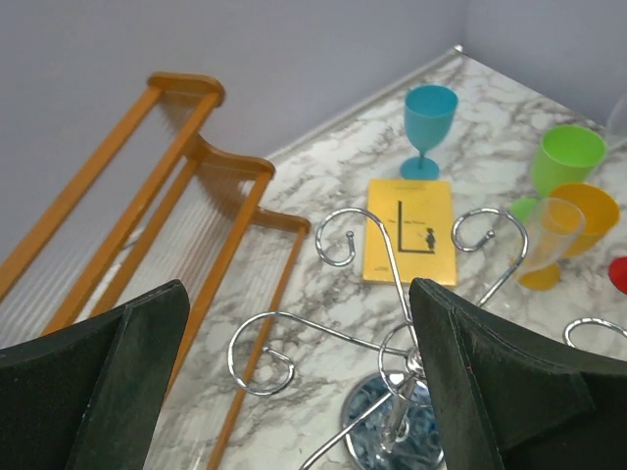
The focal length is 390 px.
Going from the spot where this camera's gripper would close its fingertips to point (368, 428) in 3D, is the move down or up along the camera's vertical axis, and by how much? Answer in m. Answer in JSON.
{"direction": "down", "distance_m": 0.233}

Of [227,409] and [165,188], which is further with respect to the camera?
[165,188]

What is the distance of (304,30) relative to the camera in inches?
26.95

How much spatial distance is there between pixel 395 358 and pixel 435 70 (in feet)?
2.331

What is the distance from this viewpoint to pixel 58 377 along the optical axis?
0.074 meters

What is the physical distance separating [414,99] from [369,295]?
1.103 feet

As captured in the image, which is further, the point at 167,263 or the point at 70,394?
the point at 167,263

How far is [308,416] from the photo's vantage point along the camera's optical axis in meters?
0.534

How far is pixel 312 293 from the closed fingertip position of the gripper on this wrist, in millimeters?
492

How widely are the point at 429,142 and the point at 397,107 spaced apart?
0.254 metres

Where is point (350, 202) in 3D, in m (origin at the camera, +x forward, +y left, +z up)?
(0.732, -0.063, 0.072)

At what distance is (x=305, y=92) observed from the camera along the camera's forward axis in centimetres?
77.8

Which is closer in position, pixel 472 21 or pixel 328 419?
pixel 328 419

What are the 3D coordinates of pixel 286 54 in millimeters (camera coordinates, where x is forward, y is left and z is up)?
(695, 56, 338)

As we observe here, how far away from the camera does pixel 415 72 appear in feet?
3.040

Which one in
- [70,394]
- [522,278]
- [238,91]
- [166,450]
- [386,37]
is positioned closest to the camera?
[70,394]

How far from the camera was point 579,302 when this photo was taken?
22.87 inches

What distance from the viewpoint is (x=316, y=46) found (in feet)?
2.369

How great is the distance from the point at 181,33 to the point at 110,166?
0.258m

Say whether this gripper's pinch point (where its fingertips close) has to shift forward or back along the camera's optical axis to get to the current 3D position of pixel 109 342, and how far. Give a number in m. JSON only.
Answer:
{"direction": "back", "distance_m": 0.058}

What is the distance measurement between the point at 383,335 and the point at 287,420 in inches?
7.29

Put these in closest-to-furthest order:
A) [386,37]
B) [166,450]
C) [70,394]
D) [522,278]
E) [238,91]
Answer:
[70,394], [166,450], [522,278], [238,91], [386,37]

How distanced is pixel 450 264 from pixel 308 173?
0.333 metres

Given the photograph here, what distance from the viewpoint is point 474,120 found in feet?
2.674

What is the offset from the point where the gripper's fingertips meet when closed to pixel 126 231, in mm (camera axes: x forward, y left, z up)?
(222, 178, 27)

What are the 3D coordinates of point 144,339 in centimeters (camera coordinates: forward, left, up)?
(11.0, 5.0, -2.9)

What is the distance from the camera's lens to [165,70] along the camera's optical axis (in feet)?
1.922
